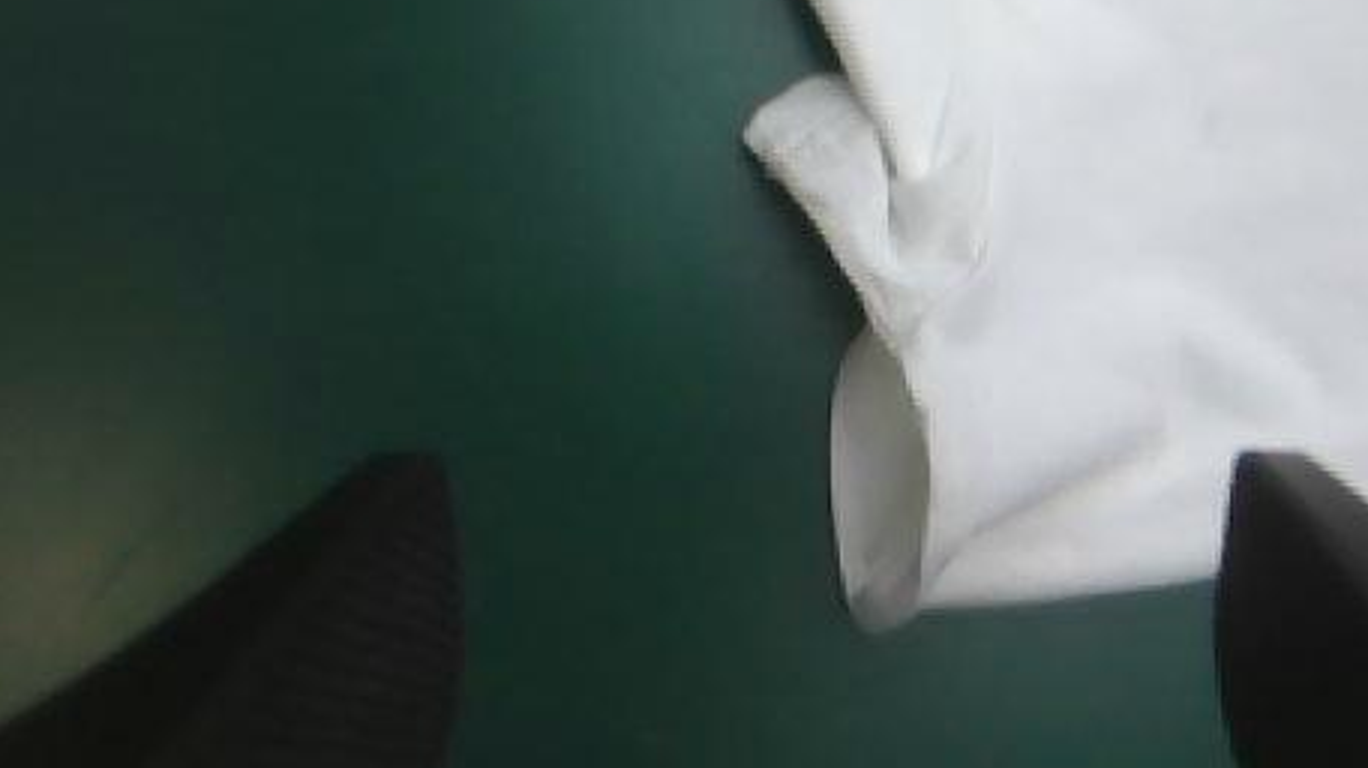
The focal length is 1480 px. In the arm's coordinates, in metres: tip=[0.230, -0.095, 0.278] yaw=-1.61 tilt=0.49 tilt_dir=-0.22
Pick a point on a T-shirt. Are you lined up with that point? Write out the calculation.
T-shirt: pixel (895, 229)
Spot straight below the gripper: (760, 429)
Error right in the image: about 0.027 m
Error up in the image: about 0.040 m
Image right, in the arm's axes = (cos(yaw), sin(yaw)) = (cos(-1.61), sin(-1.61)) = (-0.039, -0.999)
Image up, in the arm's axes = (-sin(yaw), cos(yaw)) = (0.999, -0.039)
Move = error right * image right + error up * image up = 0.027 * (-0.039, -0.999) + 0.040 * (0.999, -0.039) = (0.039, -0.029) m
Goal = tip + move = (0.230, -0.095) + (0.039, -0.029) = (0.269, -0.124) m
Distance to move = sqrt(0.039^2 + (-0.029)^2) = 0.049 m
Lined up (within 0.02 m)? 0.049 >= 0.02, so no
